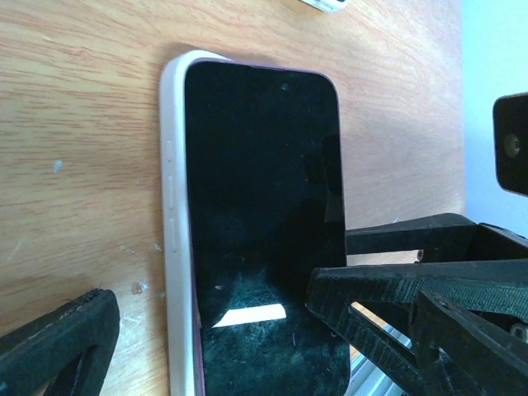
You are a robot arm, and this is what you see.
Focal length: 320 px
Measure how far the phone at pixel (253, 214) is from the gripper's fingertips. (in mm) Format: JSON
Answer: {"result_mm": 38}
